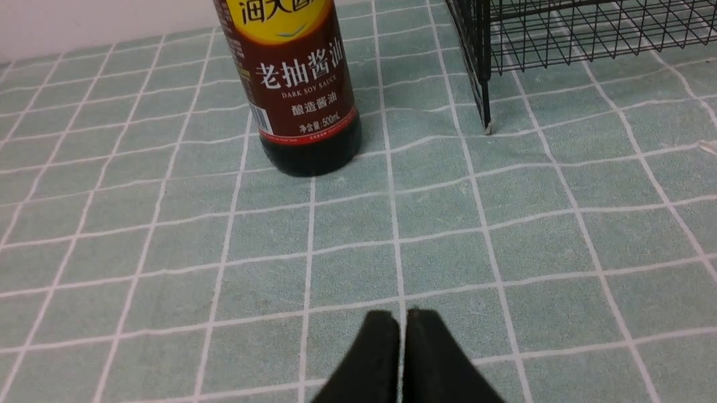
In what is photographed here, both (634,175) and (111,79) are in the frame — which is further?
(111,79)

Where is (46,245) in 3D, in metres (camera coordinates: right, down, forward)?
(-0.183, 0.026, 0.365)

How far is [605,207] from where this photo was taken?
315 mm

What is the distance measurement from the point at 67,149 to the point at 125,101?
6.2 cm

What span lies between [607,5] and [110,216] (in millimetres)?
395

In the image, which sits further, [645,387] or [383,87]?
[383,87]

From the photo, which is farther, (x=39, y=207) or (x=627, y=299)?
(x=39, y=207)

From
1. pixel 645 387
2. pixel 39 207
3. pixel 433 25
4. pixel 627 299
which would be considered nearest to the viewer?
pixel 645 387

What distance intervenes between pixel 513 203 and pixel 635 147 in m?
0.085

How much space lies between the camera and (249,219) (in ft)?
1.160

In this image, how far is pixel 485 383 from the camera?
8.6cm

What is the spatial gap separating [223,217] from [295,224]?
4.6 centimetres

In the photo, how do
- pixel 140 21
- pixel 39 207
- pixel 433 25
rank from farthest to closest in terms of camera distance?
pixel 140 21 > pixel 433 25 > pixel 39 207

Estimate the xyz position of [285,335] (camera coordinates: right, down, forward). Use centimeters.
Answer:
(-3.4, 6.4, 28.8)

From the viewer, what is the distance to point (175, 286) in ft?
1.062

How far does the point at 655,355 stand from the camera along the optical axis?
0.250m

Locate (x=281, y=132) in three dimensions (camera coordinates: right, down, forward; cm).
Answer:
(-4.4, -4.0, 34.8)

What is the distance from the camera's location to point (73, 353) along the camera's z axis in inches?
11.89

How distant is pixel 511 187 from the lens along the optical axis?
338 millimetres

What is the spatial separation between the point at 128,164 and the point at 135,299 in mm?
127

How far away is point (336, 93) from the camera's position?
1.128 feet

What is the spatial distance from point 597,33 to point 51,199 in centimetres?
39.6

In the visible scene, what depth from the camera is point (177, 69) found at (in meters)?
0.504
